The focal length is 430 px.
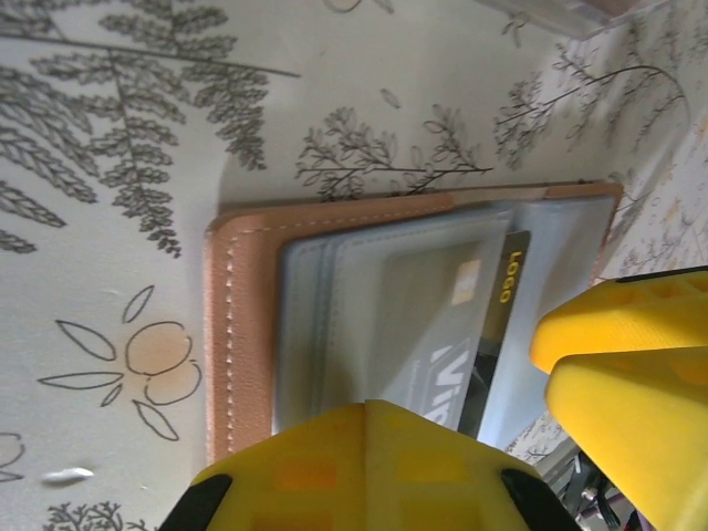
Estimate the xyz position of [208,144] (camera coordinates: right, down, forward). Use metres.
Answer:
(-0.023, -0.018, 0.065)

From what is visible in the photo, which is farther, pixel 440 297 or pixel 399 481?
pixel 440 297

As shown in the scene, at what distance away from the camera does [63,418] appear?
0.215 ft

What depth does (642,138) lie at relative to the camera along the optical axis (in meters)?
0.174

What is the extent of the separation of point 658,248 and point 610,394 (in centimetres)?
19.9

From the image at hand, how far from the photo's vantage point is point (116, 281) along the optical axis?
63mm

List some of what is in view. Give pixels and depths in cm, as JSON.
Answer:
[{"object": "dark credit card marked LOGO", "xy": [503, 300], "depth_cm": 13.1}]

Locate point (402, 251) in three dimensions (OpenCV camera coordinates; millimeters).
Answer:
(10, -3, 93)

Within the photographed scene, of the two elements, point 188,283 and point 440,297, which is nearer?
point 188,283

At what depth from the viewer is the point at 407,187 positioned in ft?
0.315

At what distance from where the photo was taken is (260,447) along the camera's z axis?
71mm

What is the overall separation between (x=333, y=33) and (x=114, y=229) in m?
0.047

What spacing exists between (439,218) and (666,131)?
0.156 meters

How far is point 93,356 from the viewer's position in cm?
6.5

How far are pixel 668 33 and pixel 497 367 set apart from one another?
0.136 meters

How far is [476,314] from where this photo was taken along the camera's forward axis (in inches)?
4.80

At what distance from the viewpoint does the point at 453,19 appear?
8.7 centimetres

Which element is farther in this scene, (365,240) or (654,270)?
(654,270)
